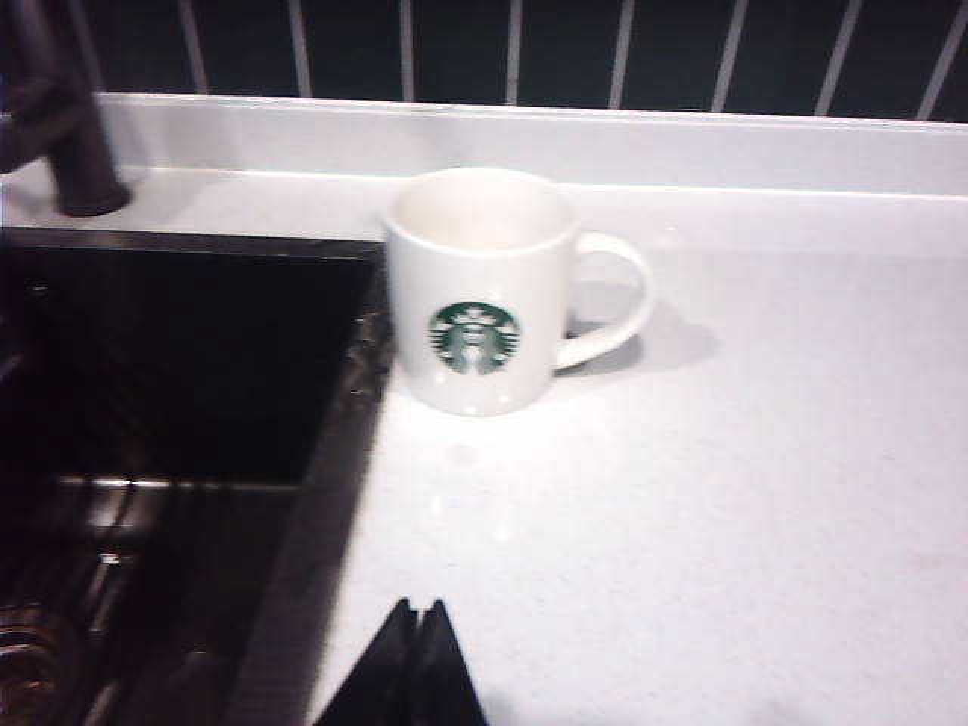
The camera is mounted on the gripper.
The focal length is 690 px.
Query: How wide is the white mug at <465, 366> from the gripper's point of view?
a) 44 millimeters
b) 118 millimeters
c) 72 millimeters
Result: b
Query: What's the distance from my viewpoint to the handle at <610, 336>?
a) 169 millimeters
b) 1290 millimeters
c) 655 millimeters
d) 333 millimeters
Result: d
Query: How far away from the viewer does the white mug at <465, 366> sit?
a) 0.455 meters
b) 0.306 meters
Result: b
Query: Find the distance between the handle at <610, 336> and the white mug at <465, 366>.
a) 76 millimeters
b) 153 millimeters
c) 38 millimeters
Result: a
